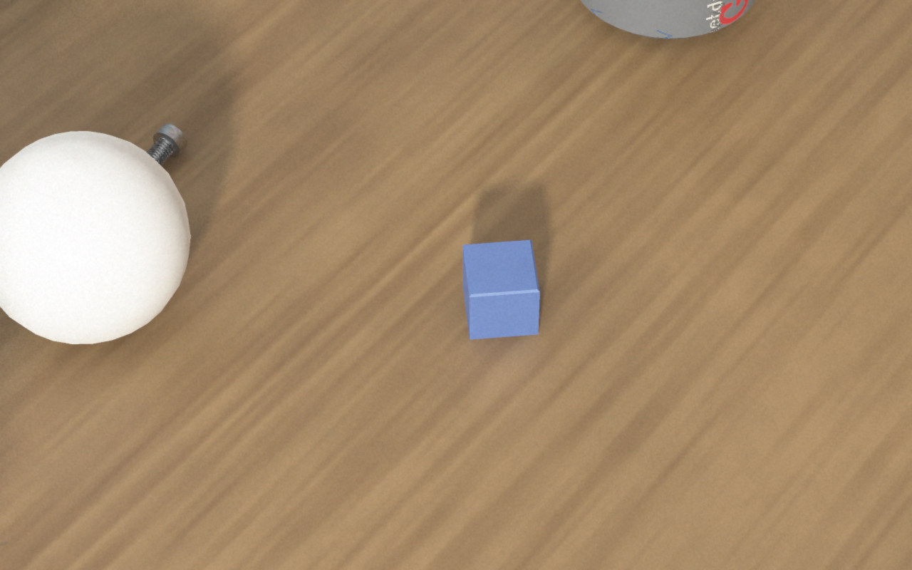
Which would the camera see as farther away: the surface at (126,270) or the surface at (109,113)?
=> surface at (109,113)
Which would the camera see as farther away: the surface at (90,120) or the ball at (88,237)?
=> surface at (90,120)
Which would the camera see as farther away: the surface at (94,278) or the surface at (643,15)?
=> surface at (643,15)
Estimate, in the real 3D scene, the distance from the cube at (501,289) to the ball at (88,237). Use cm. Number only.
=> 11.0
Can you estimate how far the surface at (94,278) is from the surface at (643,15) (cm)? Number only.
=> 19.7
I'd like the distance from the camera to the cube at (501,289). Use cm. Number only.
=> 57.4
